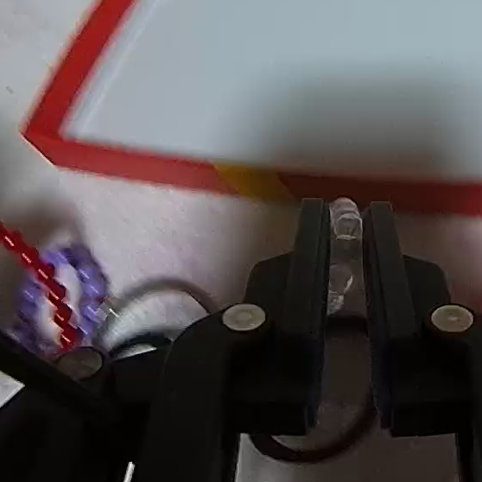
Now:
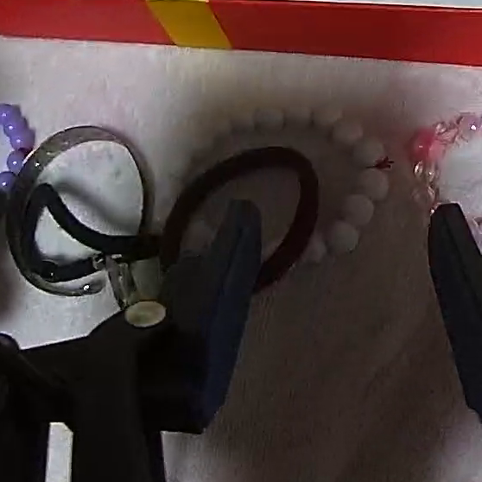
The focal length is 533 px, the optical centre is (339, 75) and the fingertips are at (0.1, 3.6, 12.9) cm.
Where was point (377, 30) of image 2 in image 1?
[444, 195]
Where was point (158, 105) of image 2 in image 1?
[230, 260]
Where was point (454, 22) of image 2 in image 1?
out of view
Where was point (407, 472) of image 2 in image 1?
out of view
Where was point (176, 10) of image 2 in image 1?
[241, 170]
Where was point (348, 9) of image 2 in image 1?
[415, 180]
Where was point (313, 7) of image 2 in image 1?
[380, 177]
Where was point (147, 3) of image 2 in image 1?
[211, 162]
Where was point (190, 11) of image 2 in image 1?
[255, 172]
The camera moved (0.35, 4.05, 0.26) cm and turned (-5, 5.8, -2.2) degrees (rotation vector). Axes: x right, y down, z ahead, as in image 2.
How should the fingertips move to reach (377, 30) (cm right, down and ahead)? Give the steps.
Match in image 1: (444, 195)
Lens distortion: small
Corrected for the turn = (444, 195) rotated by (5, -5.8, 2.2) degrees = (384, 148)
Disparity in y = 148 − 30 = 118 px
Pixels from centre = 148 − 75 = 73 px
Depth = (focal length × move down − pixels from centre × move ahead) ÷ disparity = (533 × 4.05 − 73 × 0.26) ÷ 118 = (2158.65 − 18.98) ÷ 118 = 2139.67 ÷ 118 = 18.1 cm
Right of the camera = (x − centre x) × depth ÷ focal length = (377 − 339) × 18.1 ÷ 533 = 1.3 cm
Down from the camera = (y − centre y) × depth ÷ focal length = (30 − 75) × 18.1 ÷ 533 = -1.5 cm
Offset = (right, down, depth) − fingertips = (1.3, -1.5, 18.1) − (0.1, 3.6, 12.9) = (1.2, -5.1, 5.2) cm
Between the fingers? no
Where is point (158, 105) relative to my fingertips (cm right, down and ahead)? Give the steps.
Match in image 1: (230, 260)
Lens distortion: too large to triangulate
Depth ≈ 18.9 cm
Right of the camera ≈ -6.7 cm
Down from the camera ≈ 1.1 cm
Offset = (right, down, depth) − fingertips = (-6.7, 1.1, 18.9) − (0.1, 3.6, 12.9) = (-6.8, -2.5, 6.0) cm
Between the fingers? no
